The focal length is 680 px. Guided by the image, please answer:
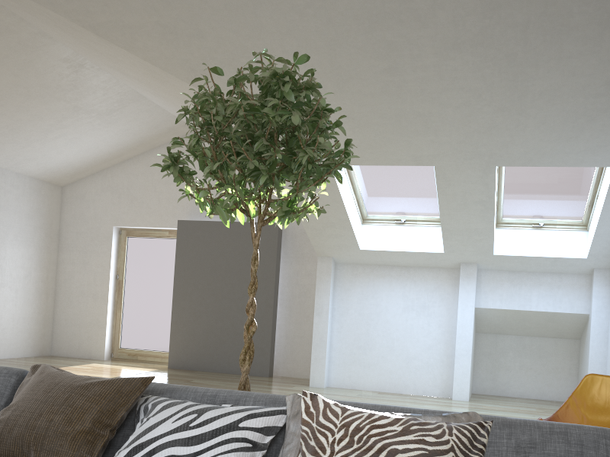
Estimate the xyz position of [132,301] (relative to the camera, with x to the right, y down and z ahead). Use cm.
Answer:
(-279, 118, 1097)

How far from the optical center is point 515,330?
29.2 feet

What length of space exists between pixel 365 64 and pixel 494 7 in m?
1.13

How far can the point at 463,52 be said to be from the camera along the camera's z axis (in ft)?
17.5

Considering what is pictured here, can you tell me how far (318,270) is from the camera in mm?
8903

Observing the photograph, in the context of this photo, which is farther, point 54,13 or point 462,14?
point 54,13

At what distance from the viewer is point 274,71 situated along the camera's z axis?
98.1 inches

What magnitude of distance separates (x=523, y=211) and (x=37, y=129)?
6314mm

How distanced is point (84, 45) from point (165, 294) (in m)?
4.82

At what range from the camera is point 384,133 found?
638 centimetres

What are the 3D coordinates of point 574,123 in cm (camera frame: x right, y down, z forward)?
(229, -88, 581)

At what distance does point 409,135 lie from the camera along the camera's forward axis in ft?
20.8

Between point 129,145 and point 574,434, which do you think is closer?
point 574,434

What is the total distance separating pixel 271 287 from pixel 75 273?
349 cm

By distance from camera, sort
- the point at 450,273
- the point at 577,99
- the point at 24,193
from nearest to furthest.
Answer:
1. the point at 577,99
2. the point at 450,273
3. the point at 24,193

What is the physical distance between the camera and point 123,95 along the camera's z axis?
9.08 m

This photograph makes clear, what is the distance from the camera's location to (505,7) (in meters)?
4.90

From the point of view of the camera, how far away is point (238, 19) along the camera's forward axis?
17.9 ft

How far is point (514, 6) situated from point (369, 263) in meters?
4.48

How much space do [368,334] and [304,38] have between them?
174 inches

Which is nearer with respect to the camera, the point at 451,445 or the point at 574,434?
the point at 451,445

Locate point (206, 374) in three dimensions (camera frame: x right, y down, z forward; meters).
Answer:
(-1.41, 2.07, 9.50)

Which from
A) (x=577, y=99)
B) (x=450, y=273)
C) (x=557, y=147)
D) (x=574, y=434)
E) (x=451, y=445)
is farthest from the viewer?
(x=450, y=273)
